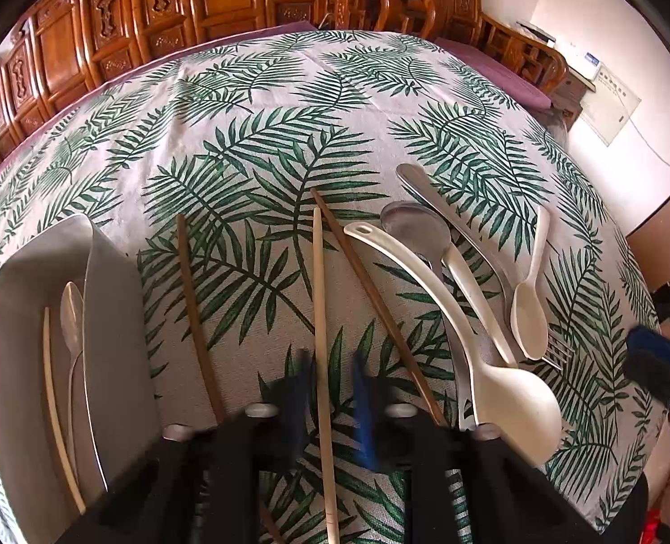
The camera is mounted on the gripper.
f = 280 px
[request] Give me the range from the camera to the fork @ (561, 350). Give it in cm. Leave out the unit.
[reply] 13.8
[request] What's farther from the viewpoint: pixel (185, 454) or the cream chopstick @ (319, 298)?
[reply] cream chopstick @ (319, 298)
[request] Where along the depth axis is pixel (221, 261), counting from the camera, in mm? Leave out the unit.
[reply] 147
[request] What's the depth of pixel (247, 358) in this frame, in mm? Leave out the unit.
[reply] 125
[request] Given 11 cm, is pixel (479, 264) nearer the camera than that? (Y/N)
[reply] N
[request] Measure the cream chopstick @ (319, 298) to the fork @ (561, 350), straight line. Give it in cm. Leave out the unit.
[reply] 17.0
